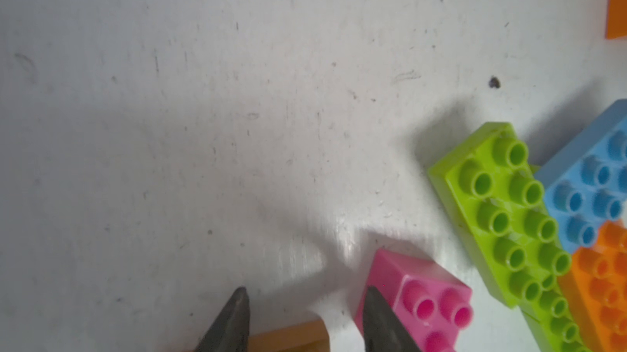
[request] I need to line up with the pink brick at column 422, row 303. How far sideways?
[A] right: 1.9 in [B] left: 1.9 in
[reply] A
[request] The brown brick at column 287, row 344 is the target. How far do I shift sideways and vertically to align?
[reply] Left: 0.0 in and down: 0.6 in
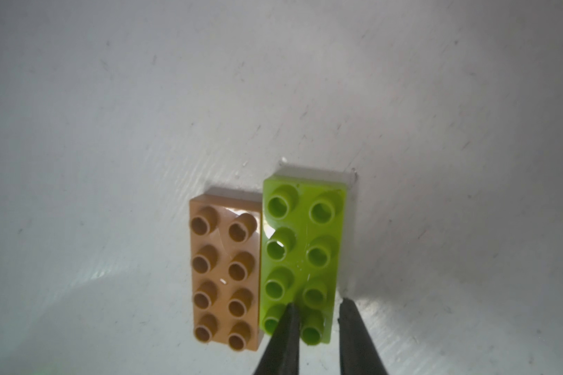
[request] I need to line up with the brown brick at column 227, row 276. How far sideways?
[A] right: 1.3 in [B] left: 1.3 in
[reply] B
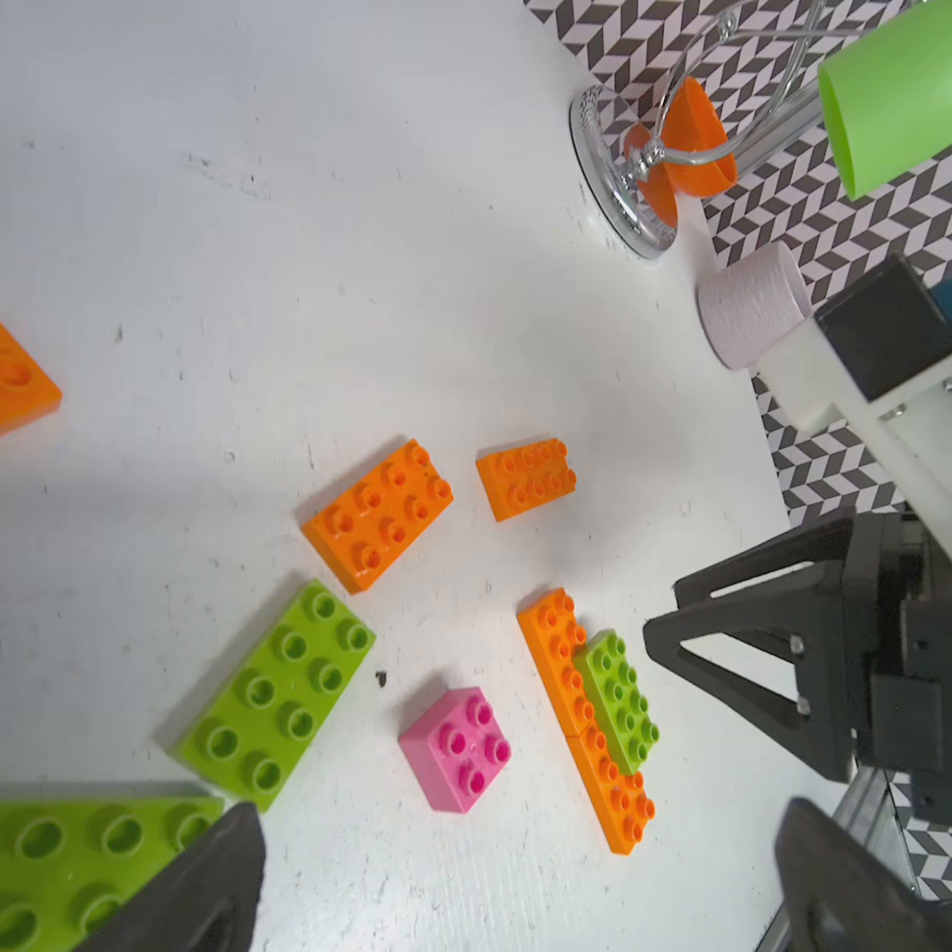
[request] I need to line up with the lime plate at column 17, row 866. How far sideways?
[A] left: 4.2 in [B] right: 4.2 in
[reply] A
